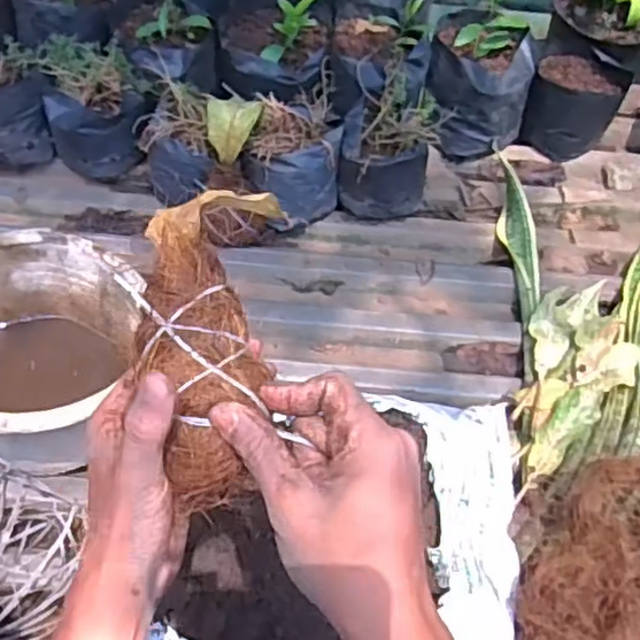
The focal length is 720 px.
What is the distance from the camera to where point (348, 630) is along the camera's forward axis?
0.325 m

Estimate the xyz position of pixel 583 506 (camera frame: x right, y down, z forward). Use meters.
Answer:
(0.245, 0.173, 0.687)

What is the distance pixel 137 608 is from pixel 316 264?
0.633m

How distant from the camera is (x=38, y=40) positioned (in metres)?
0.922

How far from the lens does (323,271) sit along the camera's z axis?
3.093 feet

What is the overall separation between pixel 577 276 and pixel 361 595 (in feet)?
2.432

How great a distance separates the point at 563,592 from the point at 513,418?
0.219 metres

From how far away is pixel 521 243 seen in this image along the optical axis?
0.956 meters

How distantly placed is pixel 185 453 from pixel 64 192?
0.715m

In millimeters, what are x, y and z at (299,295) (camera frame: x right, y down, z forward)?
(-27, -32, 931)

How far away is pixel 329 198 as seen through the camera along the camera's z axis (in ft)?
3.158

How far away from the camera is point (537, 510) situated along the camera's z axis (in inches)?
29.85

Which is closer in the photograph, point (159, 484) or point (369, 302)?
point (159, 484)

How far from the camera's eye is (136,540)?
0.346 metres

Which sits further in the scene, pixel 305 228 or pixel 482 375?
pixel 305 228

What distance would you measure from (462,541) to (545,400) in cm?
21.7

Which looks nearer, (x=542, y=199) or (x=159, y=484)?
(x=159, y=484)

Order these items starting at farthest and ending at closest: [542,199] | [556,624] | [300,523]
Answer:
[542,199] > [556,624] > [300,523]

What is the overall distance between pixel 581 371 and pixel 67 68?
74.0cm

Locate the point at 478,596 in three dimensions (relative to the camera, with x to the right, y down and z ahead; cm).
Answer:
(14.2, 24.9, 66.0)

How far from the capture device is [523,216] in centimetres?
97.8

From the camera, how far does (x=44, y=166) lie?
0.993 metres

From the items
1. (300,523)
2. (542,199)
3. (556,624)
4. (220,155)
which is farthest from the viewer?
(542,199)
